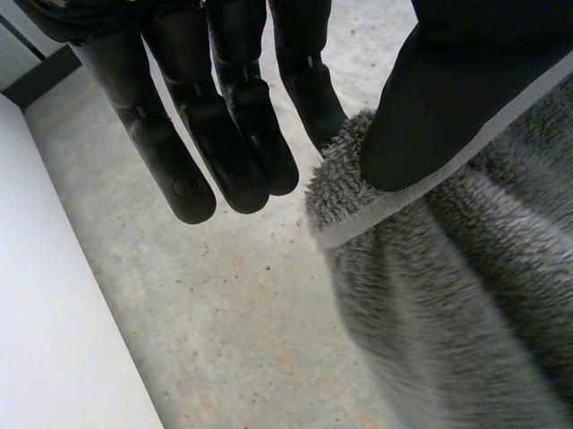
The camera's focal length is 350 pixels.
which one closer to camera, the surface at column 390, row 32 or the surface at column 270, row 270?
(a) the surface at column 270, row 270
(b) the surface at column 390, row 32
(a) the surface at column 270, row 270
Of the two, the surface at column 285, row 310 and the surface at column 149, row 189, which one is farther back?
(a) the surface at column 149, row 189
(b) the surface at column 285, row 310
(a) the surface at column 149, row 189
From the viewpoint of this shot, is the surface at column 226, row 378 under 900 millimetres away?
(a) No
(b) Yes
(b) Yes
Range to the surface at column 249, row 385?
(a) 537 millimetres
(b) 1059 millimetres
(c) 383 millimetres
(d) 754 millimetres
(a) 537 millimetres
